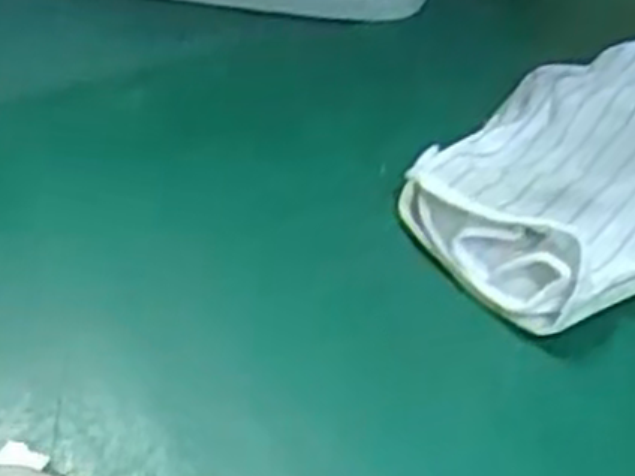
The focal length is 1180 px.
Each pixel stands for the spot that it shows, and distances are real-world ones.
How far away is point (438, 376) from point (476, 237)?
0.158 feet

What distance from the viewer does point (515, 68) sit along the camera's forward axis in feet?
1.531

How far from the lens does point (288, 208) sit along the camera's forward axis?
0.423 metres

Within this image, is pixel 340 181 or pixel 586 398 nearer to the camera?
pixel 586 398

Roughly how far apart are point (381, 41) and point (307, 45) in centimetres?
3.1

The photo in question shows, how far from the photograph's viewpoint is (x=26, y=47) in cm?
47.6

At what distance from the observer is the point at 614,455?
1.150 ft

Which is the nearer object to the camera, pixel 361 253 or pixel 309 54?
pixel 361 253

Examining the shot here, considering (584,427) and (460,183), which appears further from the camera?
(460,183)

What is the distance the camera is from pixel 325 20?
1.636 feet

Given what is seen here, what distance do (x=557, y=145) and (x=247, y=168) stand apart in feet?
0.364

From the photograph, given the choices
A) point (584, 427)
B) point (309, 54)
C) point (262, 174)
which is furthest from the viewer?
point (309, 54)

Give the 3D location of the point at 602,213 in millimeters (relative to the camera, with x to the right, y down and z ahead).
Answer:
(94, -8, 396)

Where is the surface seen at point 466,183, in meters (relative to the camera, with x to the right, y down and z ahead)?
(0.049, -0.018, 0.395)

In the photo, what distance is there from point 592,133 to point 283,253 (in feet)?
0.374

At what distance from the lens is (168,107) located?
0.451 meters

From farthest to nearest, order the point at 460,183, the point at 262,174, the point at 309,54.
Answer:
the point at 309,54
the point at 262,174
the point at 460,183

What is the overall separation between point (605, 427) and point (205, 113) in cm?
19.2

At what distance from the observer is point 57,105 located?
1.465 ft

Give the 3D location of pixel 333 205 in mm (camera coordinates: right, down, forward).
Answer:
(6, -11, 422)

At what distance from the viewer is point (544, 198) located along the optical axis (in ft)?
1.309

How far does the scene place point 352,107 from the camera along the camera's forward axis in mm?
452
